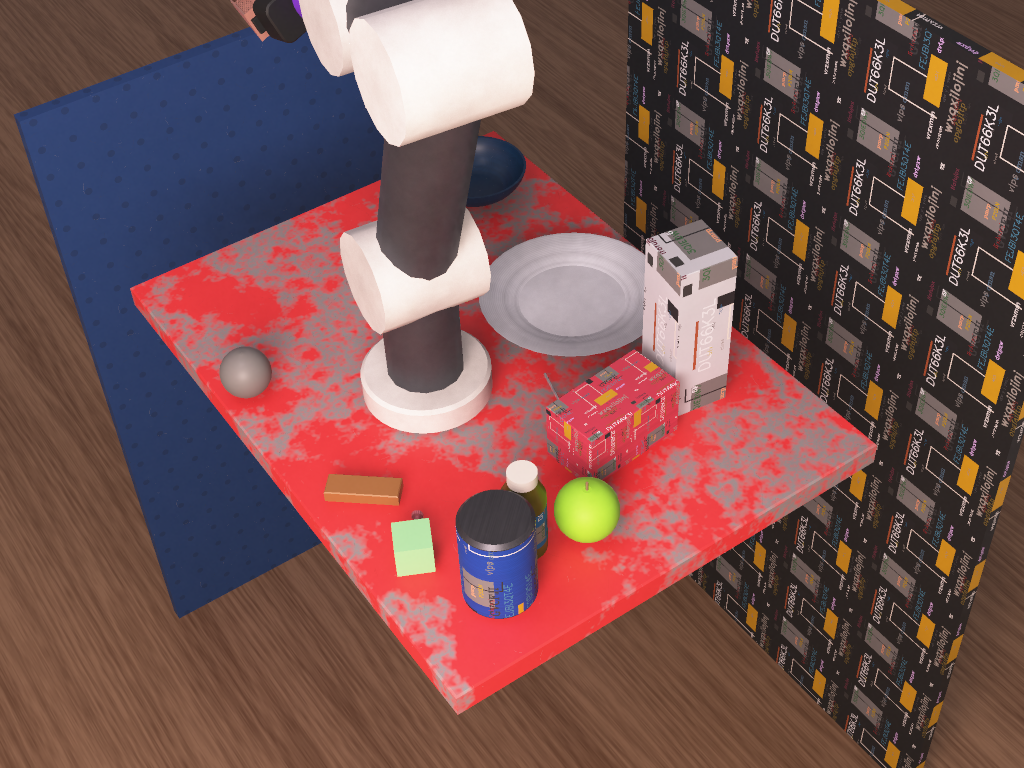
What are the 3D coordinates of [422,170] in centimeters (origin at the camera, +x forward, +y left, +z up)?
(130.6, 7.8, 18.7)

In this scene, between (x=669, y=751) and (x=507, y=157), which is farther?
(x=669, y=751)

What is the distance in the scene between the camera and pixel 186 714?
2451mm

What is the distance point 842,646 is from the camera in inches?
89.57

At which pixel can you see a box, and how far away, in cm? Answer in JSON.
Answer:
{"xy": [612, 417], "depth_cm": 150.1}

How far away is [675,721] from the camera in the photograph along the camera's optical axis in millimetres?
2408

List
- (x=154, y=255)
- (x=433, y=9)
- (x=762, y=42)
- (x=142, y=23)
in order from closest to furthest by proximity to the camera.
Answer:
(x=433, y=9) → (x=762, y=42) → (x=154, y=255) → (x=142, y=23)

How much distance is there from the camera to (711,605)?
101.17 inches

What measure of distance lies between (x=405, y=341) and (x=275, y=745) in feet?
3.617

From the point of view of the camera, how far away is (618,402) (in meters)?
1.516

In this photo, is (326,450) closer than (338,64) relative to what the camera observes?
No

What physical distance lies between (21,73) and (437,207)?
111.68 inches

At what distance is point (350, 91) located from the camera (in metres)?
2.140

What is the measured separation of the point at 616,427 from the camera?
149.7 cm

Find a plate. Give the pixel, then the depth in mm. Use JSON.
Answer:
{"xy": [567, 294], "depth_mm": 1740}

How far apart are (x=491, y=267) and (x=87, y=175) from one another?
0.590 metres

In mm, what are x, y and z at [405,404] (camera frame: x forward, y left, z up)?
(1577, 113, -22)

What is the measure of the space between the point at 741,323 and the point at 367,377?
0.708 m

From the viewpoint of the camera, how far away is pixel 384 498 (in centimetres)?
151.6
